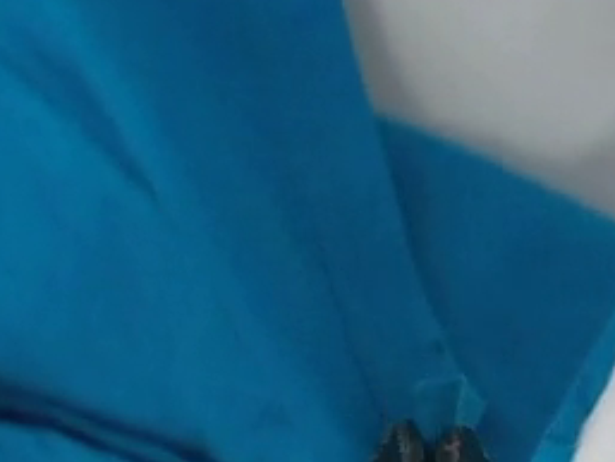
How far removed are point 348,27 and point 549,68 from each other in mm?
43

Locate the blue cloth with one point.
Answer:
[451, 396]

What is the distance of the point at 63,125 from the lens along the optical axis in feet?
0.77

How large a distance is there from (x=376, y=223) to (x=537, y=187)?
38 millimetres

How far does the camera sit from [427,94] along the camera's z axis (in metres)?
0.20

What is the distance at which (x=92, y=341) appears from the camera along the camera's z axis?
0.25m

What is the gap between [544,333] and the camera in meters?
0.21

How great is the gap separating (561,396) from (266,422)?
0.07 metres

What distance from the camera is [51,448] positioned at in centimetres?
25.3

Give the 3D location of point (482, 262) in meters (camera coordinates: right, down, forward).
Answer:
(0.041, 0.007, 0.216)

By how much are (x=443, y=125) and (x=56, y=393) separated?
0.407ft

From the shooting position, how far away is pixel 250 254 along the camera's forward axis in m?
0.23

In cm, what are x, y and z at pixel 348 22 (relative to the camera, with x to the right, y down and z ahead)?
(0.9, -4.4, 20.7)

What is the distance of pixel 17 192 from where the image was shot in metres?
0.24

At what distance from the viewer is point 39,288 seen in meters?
0.24
